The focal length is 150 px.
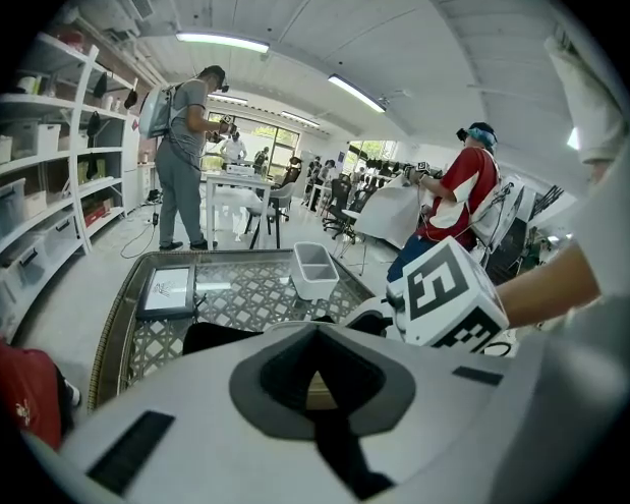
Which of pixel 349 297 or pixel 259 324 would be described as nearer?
pixel 259 324

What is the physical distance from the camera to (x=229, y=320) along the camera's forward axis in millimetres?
257

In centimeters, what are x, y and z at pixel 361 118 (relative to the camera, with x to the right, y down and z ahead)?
(114.5, -318.8, 288.7)

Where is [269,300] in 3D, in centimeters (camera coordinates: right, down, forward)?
(-10.3, 11.1, 33.2)

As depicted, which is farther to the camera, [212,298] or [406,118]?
[406,118]

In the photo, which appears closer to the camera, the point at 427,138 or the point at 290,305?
the point at 290,305

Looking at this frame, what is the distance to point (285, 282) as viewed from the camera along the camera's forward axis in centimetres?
40.1

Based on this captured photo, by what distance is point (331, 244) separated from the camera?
2485 millimetres

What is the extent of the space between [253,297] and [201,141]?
1.259 meters

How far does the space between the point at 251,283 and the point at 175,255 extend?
237 mm

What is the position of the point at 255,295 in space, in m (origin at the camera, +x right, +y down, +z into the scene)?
(-0.135, 0.101, 0.332)

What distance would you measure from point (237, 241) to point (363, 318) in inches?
72.61

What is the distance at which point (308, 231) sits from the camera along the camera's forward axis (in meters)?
2.721

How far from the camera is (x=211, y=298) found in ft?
0.920

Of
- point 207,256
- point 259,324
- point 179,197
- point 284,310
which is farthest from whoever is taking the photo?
point 179,197

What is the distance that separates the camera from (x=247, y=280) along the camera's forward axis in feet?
1.193

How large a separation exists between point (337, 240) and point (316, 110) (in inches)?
137.35

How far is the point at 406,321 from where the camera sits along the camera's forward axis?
4.26 inches

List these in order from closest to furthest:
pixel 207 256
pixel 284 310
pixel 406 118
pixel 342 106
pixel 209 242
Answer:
pixel 284 310
pixel 207 256
pixel 209 242
pixel 406 118
pixel 342 106

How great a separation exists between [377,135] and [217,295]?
4867 millimetres

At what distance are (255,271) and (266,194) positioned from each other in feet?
3.653

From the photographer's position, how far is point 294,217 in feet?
10.523

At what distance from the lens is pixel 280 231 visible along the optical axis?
92.75 inches
